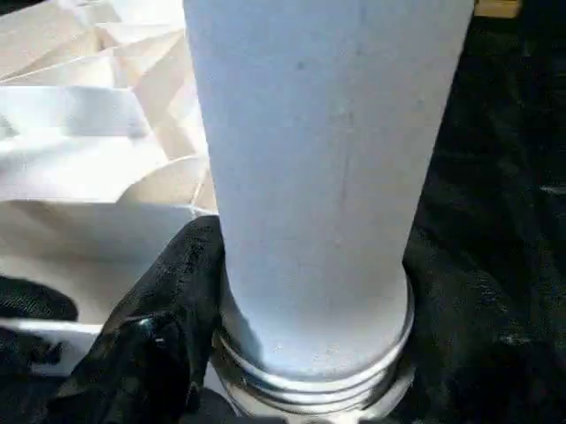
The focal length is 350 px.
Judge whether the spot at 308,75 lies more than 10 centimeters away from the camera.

no

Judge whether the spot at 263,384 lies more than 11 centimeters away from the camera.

no

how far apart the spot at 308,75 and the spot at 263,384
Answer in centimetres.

7.1

